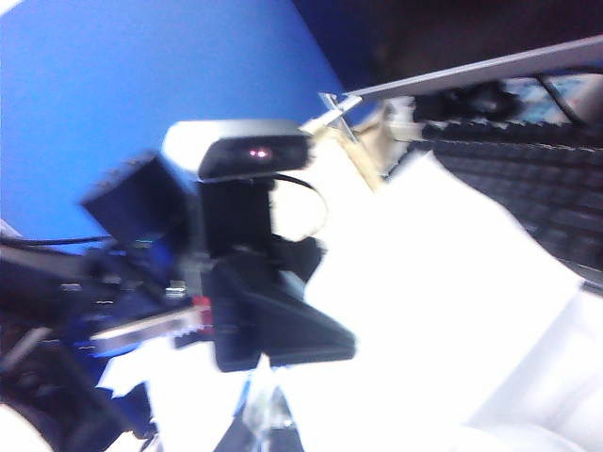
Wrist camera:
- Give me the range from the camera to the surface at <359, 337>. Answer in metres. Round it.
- about 0.20 metres
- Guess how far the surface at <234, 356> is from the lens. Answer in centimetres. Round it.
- about 21 centimetres
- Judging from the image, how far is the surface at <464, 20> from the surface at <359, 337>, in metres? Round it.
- about 0.26 metres
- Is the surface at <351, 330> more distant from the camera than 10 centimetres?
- yes
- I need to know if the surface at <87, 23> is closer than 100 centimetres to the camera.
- yes
